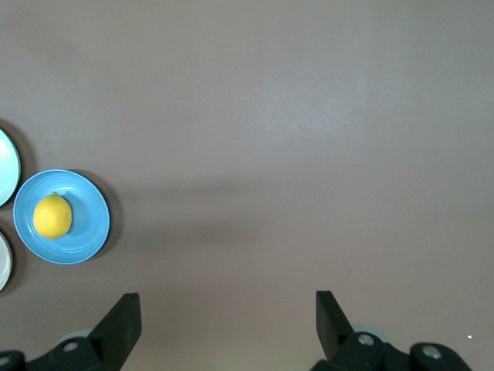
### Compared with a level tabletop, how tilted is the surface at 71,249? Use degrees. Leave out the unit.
16

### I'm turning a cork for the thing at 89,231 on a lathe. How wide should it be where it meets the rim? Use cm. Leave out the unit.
18.4

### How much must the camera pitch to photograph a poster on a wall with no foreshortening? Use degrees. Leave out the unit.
81

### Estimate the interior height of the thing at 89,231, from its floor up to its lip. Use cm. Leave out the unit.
1.4

